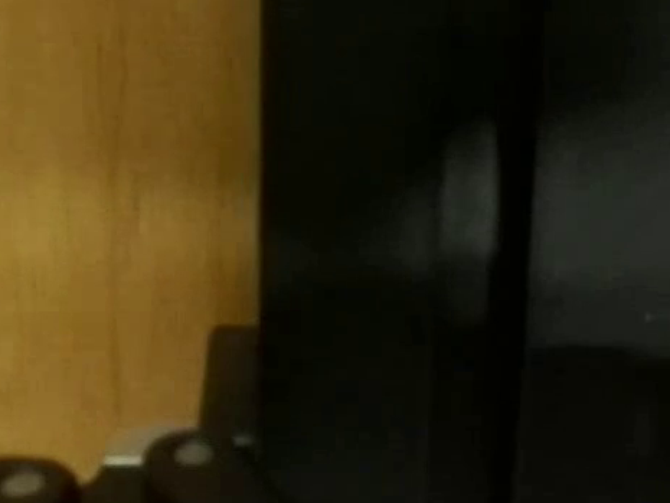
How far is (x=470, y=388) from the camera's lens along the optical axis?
6.34 inches

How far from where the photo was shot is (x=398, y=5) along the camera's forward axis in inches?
5.52

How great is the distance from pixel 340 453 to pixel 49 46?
76mm

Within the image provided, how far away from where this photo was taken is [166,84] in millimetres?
161

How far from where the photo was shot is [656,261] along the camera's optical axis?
15.1 cm

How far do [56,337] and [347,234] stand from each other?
0.179 feet

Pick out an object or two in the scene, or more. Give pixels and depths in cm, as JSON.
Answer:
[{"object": "grooved black block", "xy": [626, 146], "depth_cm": 14.6}]

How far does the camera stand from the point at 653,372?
0.507 ft

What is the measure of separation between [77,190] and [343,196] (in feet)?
0.150

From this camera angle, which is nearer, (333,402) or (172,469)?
(172,469)

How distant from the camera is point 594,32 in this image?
0.464ft

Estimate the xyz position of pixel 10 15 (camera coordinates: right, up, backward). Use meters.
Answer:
(-0.050, 0.036, -0.158)

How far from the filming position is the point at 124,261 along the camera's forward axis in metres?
0.167

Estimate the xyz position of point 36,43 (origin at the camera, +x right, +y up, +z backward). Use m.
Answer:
(-0.046, 0.032, -0.159)

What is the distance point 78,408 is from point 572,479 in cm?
7.9

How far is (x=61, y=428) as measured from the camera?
0.569 feet

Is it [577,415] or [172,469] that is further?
[577,415]
